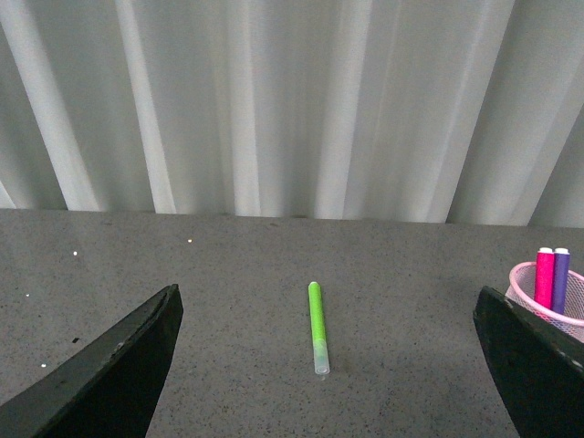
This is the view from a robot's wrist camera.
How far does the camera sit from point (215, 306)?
46.7 cm
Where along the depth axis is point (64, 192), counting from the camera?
63.9 cm
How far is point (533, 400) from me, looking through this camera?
7.8 cm
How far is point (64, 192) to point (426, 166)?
63.2 cm
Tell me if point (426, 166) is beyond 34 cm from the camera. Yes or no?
yes
